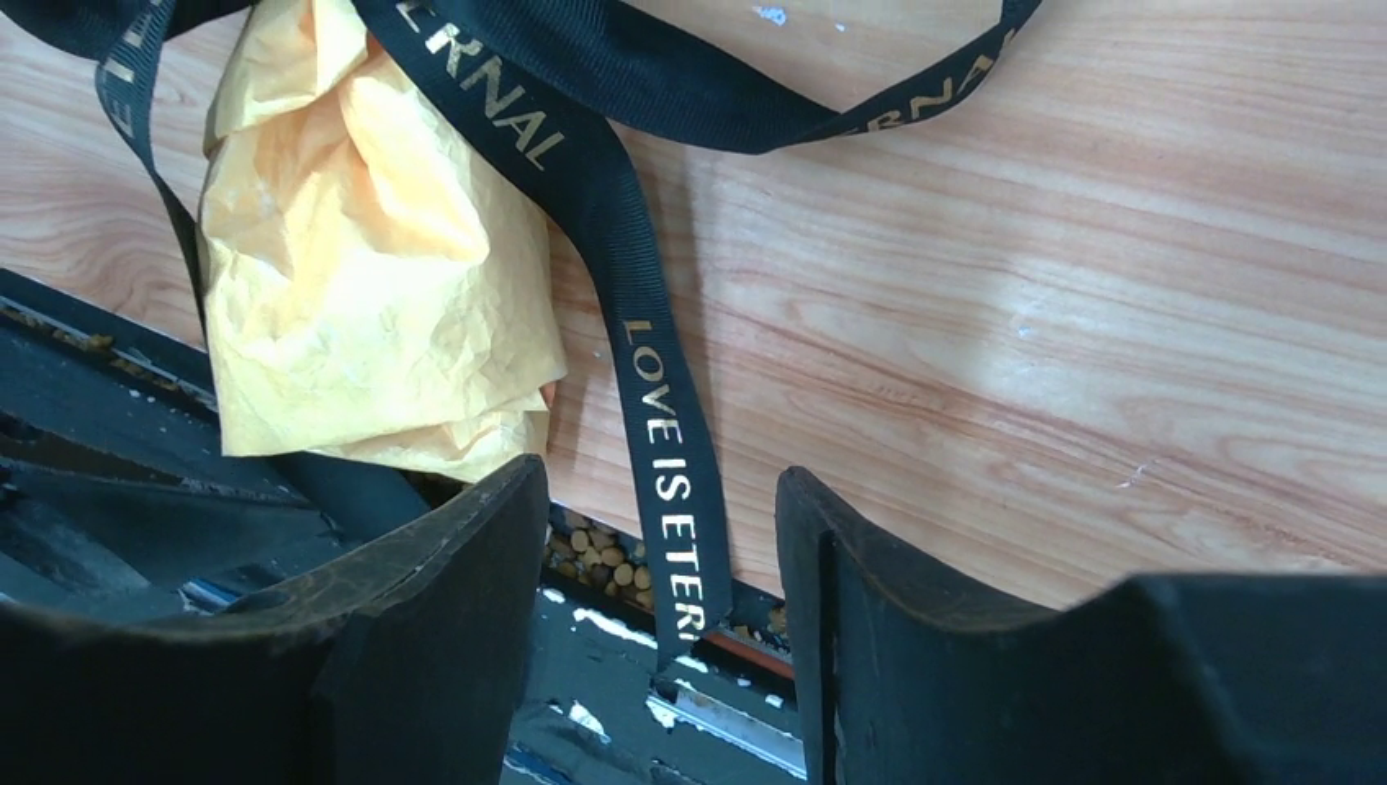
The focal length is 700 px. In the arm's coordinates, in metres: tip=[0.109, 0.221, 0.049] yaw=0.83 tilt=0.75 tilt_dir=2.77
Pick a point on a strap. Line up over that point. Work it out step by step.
Strap: at (113, 31)
Spot straight below the gripper: (709, 433)
Error right in the picture ≈ -0.106 m
Error up in the picture ≈ 0.091 m
Picture right, in the arm's axes = (cos(yaw), sin(yaw)) = (cos(0.83), sin(0.83)) = (0.675, 0.738)
Picture up, in the arm's axes = (-sin(yaw), cos(yaw)) = (-0.738, 0.675)
Move = error right × picture right + error up × picture up = -0.106 × (0.675, 0.738) + 0.091 × (-0.738, 0.675) = (-0.139, -0.017) m
Target = tip + move = (0.109, 0.221) + (-0.139, -0.017) = (-0.030, 0.204) m
Length of the move = √((-0.139)² + (-0.017)²) = 0.140 m
Lined up before the move (within 0.02 m)? 0.140 ≥ 0.02, so no
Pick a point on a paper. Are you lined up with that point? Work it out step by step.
Paper: at (388, 350)
Spot straight below the gripper: (709, 433)
Error right in the picture ≈ -0.062 m
Error up in the picture ≈ 0.025 m
Picture right, in the arm's axes = (cos(yaw), sin(yaw)) = (cos(0.83), sin(0.83)) = (0.675, 0.738)
Picture up, in the arm's axes = (-sin(yaw), cos(yaw)) = (-0.738, 0.675)
Move = error right × picture right + error up × picture up = -0.062 × (0.675, 0.738) + 0.025 × (-0.738, 0.675) = (-0.060, -0.029) m
Target = tip + move = (0.109, 0.221) + (-0.060, -0.029) = (0.049, 0.192) m
Length of the move = √((-0.060)² + (-0.029)²) = 0.067 m
Lined up (within 0.02 m)? 0.067 ≥ 0.02, so no
